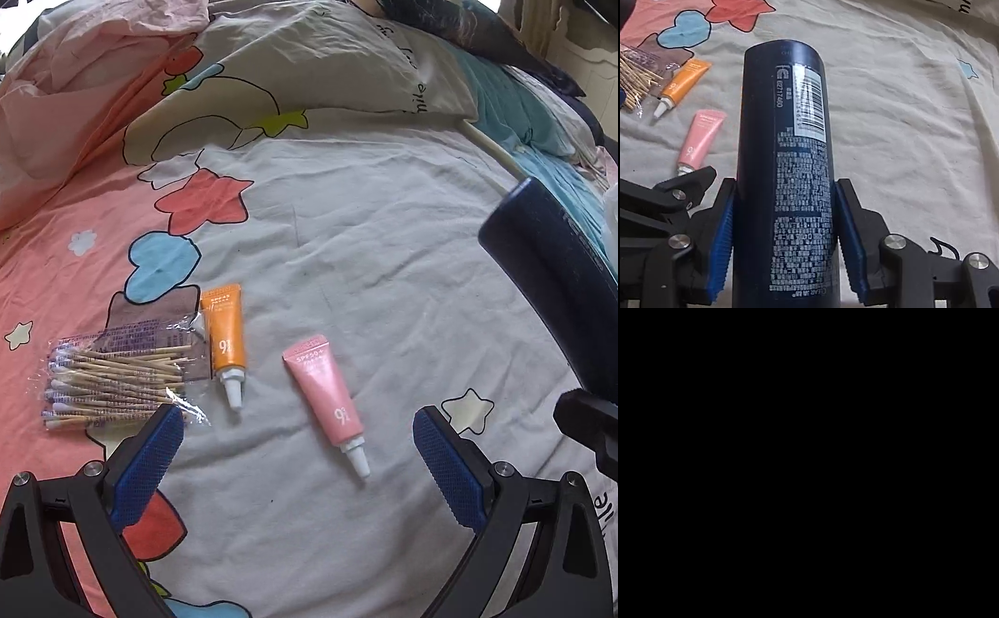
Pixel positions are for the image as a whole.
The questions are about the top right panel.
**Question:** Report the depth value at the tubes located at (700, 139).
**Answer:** 208mm.

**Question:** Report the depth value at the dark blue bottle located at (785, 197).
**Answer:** 98mm.

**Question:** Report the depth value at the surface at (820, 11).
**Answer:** 296mm.

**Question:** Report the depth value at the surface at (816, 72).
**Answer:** 122mm.

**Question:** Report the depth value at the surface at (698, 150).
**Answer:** 204mm.

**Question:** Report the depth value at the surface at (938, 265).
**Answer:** 78mm.

